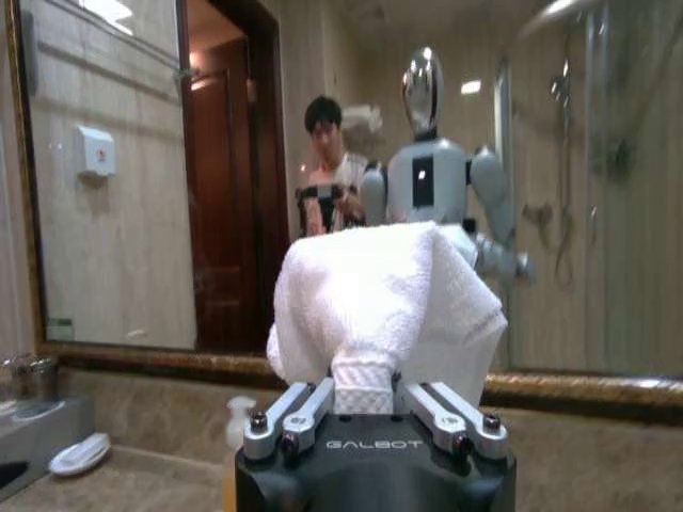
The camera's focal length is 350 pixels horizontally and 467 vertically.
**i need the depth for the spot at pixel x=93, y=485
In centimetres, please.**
about 64.2 centimetres

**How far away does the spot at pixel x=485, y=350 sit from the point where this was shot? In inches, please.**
about 8.8 inches

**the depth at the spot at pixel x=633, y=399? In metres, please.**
about 0.433 metres

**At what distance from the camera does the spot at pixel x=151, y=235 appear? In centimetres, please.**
about 122.9 centimetres

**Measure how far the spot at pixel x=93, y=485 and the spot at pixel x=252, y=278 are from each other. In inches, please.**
about 60.2 inches

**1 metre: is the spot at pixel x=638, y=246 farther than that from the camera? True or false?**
true

